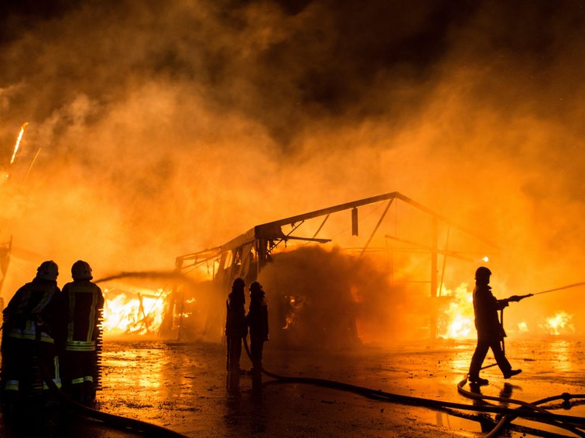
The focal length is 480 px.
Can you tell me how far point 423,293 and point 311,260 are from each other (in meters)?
6.79

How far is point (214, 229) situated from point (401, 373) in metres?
28.9

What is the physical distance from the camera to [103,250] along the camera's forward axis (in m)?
36.6

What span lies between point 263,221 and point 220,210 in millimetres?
3685

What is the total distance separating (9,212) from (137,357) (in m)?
19.9

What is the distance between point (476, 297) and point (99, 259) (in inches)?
1321

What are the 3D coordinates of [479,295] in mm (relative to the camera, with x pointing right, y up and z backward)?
(3199, -1311, -8259)

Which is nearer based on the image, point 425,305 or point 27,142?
point 425,305

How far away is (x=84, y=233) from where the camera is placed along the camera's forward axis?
118ft

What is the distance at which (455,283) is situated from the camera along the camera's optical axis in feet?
106

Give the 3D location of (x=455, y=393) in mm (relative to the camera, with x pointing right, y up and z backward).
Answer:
(2387, -2568, -7069)

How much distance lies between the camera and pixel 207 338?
22510 millimetres

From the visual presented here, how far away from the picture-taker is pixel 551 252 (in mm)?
32818

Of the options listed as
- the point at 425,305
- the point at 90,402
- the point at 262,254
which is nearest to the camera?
the point at 90,402

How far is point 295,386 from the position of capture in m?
7.99

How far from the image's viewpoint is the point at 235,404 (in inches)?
242

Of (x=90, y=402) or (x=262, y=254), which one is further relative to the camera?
(x=262, y=254)

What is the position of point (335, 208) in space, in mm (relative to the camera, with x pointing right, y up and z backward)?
(1739, 445, -19615)

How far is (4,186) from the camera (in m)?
25.2

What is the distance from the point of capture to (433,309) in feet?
72.4

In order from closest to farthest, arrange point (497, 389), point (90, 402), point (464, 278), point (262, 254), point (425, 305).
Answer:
point (90, 402) < point (497, 389) < point (262, 254) < point (425, 305) < point (464, 278)

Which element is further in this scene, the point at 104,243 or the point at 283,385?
the point at 104,243

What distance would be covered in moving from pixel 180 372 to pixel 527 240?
3011cm
